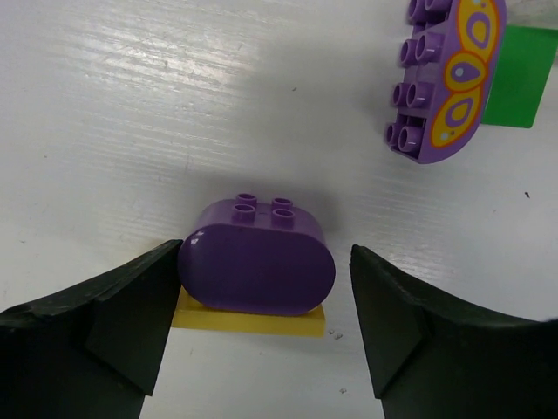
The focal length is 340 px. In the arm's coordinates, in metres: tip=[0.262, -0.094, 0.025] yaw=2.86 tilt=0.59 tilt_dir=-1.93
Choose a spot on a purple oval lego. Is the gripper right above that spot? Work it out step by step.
Purple oval lego: pixel (268, 265)
Where the gripper would land: (265, 250)
Offset right in the image ≈ 0.000 m
Offset up in the image ≈ 0.004 m
Image right, in the arm's axes = (cos(yaw), sin(yaw)) = (cos(2.86), sin(2.86)) = (-0.961, 0.278)
Image up, in the arm's axes = (-sin(yaw), cos(yaw)) = (-0.278, -0.961)
Move = offset right * image right + offset up * image up = 0.000 * (-0.961, 0.278) + 0.004 * (-0.278, -0.961) = (-0.001, -0.004) m
Goal = tip + move = (0.262, -0.094) + (-0.001, -0.004) = (0.261, -0.098) m
Distance to move = sqrt((-0.001)^2 + (-0.004)^2) = 0.004 m
Lined up (within 0.02 m)? 0.004 < 0.02, so yes
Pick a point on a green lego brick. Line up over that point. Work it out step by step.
Green lego brick: pixel (527, 52)
Where the gripper would land: (265, 250)
Offset right in the image ≈ 0.087 m
Offset up in the image ≈ 0.078 m
Image right, in the arm's axes = (cos(yaw), sin(yaw)) = (cos(2.86), sin(2.86)) = (-0.961, 0.278)
Image up, in the arm's axes = (-sin(yaw), cos(yaw)) = (-0.278, -0.961)
Move = offset right * image right + offset up * image up = 0.087 * (-0.961, 0.278) + 0.078 * (-0.278, -0.961) = (-0.105, -0.051) m
Goal = tip + move = (0.262, -0.094) + (-0.105, -0.051) = (0.157, -0.145) m
Distance to move = sqrt((-0.105)^2 + (-0.051)^2) = 0.117 m
Lined up before the move (within 0.02 m)? 0.117 >= 0.02, so no
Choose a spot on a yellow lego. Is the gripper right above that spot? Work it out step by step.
Yellow lego: pixel (193, 314)
Where the gripper would land: (265, 250)
Offset right in the image ≈ -0.029 m
Offset up in the image ≈ -0.017 m
Image right, in the arm's axes = (cos(yaw), sin(yaw)) = (cos(2.86), sin(2.86)) = (-0.961, 0.278)
Image up, in the arm's axes = (-sin(yaw), cos(yaw)) = (-0.278, -0.961)
Move = offset right * image right + offset up * image up = -0.029 * (-0.961, 0.278) + (-0.017) * (-0.278, -0.961) = (0.033, 0.008) m
Goal = tip + move = (0.262, -0.094) + (0.033, 0.008) = (0.295, -0.086) m
Distance to move = sqrt(0.033^2 + 0.008^2) = 0.034 m
Lined up (within 0.02 m)? 0.034 >= 0.02, so no
